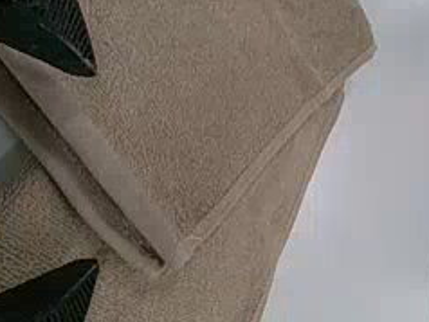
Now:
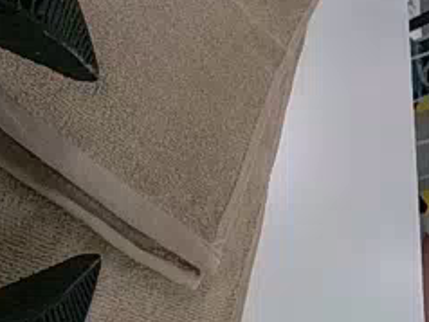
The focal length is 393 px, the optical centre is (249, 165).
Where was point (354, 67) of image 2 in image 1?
[388, 144]
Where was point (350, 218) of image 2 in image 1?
[367, 313]
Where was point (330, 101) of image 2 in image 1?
[361, 184]
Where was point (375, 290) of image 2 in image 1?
out of view
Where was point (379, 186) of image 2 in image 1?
[399, 274]
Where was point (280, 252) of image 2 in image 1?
out of view
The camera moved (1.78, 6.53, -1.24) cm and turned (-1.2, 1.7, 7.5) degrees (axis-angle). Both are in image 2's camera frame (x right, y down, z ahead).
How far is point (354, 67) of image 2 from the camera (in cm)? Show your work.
Same point in image 1: (388, 144)
Lens distortion: small
Corrected for the turn = (388, 144) rotated by (1.2, -1.7, -7.5) degrees = (371, 119)
Disparity in y = 119 - 67 = 52 px
Pixels from centre = 119 - 165 = -46 px
Depth = (focal length * move down - pixels from centre * move ahead) / disparity = (393 * 6.53 - (-46) * (-1.24)) / 52 = (2566.29 - 57.04) / 52 = 2509.25 / 52 = 48.3 cm
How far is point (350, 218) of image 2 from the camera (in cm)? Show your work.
Same point in image 1: (367, 313)
Lens distortion: small
Corrected for the turn = (367, 313) rotated by (1.2, -1.7, -7.5) degrees = (371, 287)
Disparity in y = 287 - 218 = 69 px
Pixels from centre = 287 - 165 = 122 px
Depth = (focal length * move down - pixels from centre * move ahead) / disparity = (393 * 6.53 - 122 * (-1.24)) / 69 = (2566.29 - (-151.28)) / 69 = 2717.57 / 69 = 39.4 cm
